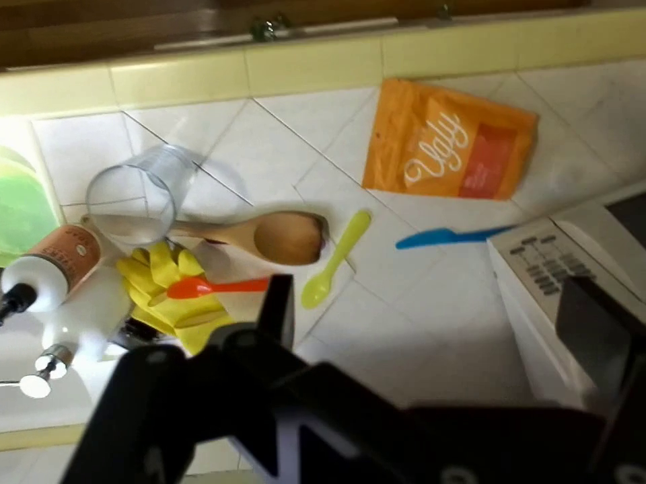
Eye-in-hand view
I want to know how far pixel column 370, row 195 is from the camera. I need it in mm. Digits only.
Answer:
629
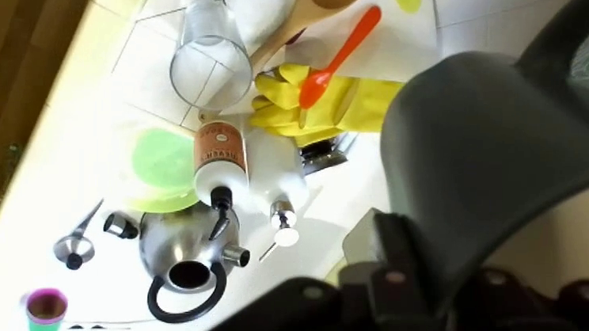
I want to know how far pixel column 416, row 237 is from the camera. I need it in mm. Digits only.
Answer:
152
